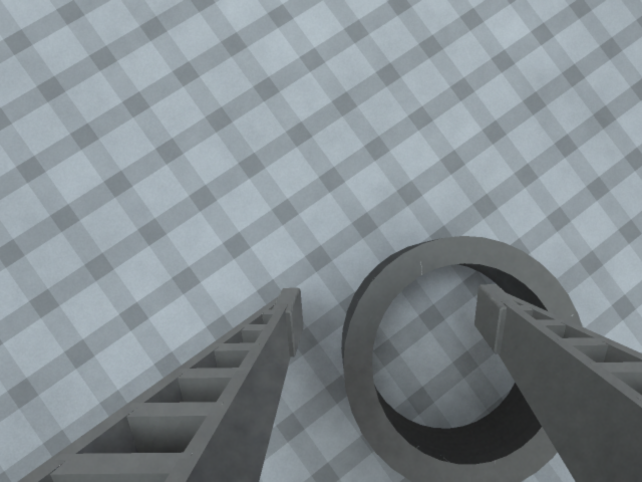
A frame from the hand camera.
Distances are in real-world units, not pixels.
How far off is point (630, 280) from point (592, 312)?
Approx. 1.0 in
For this image, determine the depth of point (637, 208).
Approx. 5.1 in
closest to cam between point (18, 109) and point (497, 448)?
Point (497, 448)
How far does the camera sit from point (332, 122)?
Approx. 5.5 in
Is point (592, 312) at less than 2.8 in from the camera? (Y/N)
N
Point (441, 193) is how far from the camera?
Approx. 5.3 in
What's the as-the-crow-flies distance from point (637, 208) to point (332, 122)?
Approx. 6.3 in
Give me the range from the camera to point (630, 280).
Approx. 5.1 in
